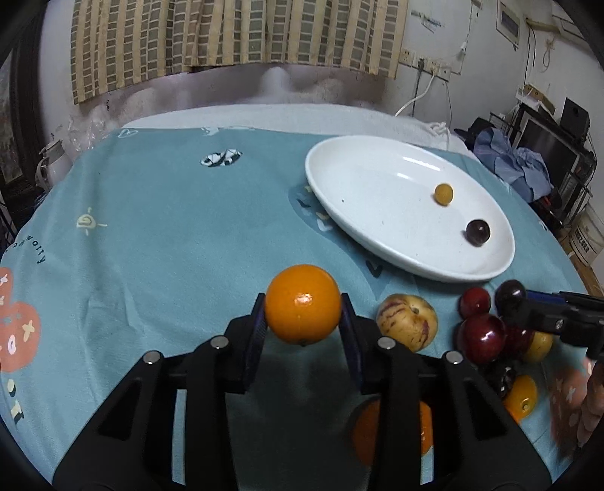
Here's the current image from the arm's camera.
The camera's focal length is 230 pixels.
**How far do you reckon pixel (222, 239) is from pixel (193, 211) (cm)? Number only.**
5.1

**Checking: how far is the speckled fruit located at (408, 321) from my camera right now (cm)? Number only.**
11.6

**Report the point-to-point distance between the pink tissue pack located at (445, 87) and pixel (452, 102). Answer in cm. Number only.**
Not in this picture.

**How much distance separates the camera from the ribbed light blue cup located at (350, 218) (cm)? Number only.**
Not in the image.

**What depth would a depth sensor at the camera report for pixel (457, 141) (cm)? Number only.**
42.3

